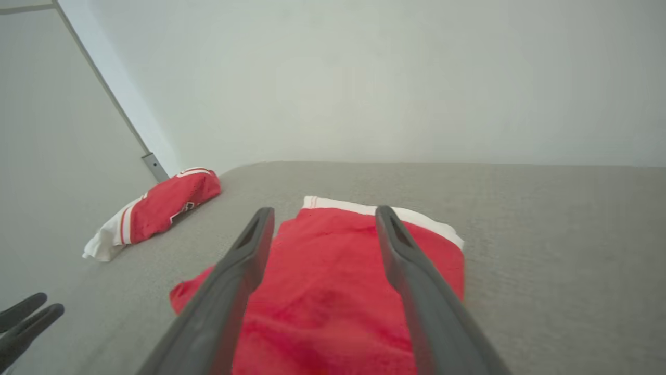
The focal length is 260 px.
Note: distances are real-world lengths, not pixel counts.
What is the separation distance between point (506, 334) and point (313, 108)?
1.867ft

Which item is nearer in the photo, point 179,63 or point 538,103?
point 538,103

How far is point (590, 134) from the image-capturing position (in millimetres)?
370

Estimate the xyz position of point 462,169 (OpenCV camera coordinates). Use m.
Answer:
(0.170, -0.052, 0.334)

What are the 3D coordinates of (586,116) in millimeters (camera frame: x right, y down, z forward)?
(378, -137, 362)

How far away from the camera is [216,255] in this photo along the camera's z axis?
0.305 meters

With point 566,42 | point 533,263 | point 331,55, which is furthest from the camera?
point 331,55

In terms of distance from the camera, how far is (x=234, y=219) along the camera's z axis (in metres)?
0.366

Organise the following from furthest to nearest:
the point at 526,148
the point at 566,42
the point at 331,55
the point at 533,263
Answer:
the point at 331,55 → the point at 526,148 → the point at 566,42 → the point at 533,263

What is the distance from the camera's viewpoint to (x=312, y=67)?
54.7 centimetres

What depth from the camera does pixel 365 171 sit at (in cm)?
39.7

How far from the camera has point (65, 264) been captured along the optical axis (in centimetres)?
78.2

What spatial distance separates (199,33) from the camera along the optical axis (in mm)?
647

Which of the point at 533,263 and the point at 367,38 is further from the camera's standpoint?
the point at 367,38

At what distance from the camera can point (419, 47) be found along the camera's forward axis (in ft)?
1.401

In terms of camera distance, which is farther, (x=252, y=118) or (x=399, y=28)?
(x=252, y=118)

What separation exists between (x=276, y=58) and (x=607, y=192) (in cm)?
61.9

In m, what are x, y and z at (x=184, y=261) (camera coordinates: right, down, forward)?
(-0.187, 0.067, 0.317)

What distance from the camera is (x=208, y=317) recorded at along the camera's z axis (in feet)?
0.212

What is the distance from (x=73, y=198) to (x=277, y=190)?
0.846m

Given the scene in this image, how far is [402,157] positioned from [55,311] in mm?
553

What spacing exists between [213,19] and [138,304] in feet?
2.158

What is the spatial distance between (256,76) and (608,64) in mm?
663
